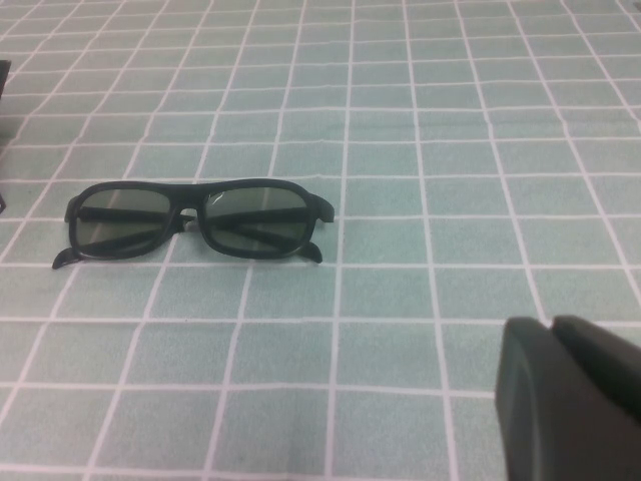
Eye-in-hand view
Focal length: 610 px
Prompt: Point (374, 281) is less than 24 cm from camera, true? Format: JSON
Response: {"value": false}

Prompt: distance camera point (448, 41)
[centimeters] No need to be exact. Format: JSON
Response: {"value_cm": 53}

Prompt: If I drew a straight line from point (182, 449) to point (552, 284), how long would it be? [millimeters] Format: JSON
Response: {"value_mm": 196}

